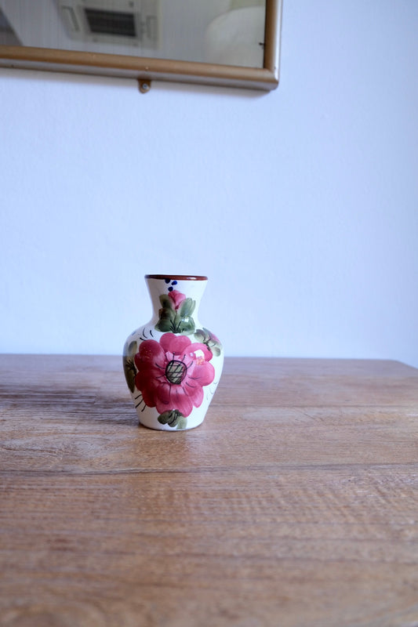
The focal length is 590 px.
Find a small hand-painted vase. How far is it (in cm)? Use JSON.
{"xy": [173, 357], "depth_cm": 37.9}
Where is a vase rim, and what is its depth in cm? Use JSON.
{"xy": [176, 277], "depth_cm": 38.3}
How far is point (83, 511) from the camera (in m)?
0.286
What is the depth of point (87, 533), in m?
0.271
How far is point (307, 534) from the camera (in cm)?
27.4
